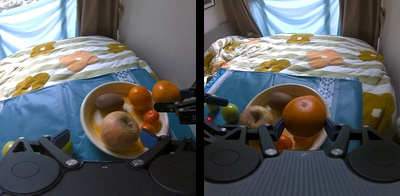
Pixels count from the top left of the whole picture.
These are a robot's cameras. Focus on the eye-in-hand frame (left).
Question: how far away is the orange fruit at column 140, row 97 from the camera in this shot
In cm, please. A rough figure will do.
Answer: 25

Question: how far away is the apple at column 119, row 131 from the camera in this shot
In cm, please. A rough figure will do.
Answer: 16

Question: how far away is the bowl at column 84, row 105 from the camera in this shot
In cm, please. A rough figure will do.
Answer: 24

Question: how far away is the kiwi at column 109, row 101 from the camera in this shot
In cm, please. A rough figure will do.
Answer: 25

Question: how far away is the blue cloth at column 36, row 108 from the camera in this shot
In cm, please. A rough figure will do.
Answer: 28

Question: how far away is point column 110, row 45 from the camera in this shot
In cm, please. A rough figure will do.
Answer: 99

